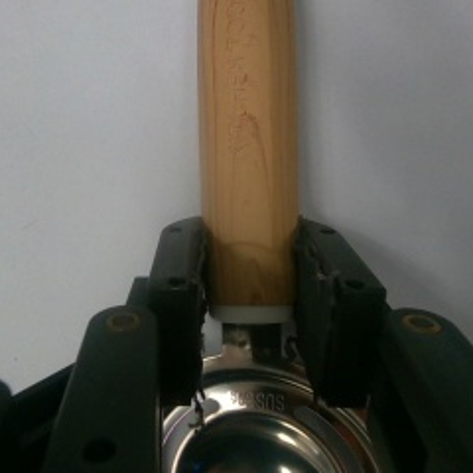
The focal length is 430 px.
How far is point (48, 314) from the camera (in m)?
0.126
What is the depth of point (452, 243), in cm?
10.2
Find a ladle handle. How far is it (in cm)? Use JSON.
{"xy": [247, 148], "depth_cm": 8.8}
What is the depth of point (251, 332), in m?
0.092
